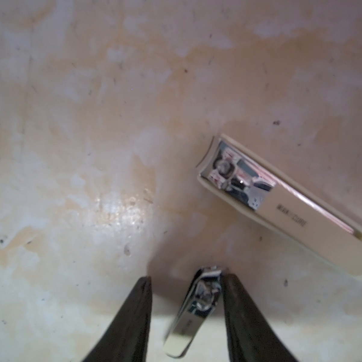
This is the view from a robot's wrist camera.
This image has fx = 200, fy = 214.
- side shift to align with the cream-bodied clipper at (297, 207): Right 4.1 centimetres.
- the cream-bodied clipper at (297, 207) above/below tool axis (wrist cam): Up 4.7 centimetres.
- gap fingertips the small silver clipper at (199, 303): 0.8 centimetres.
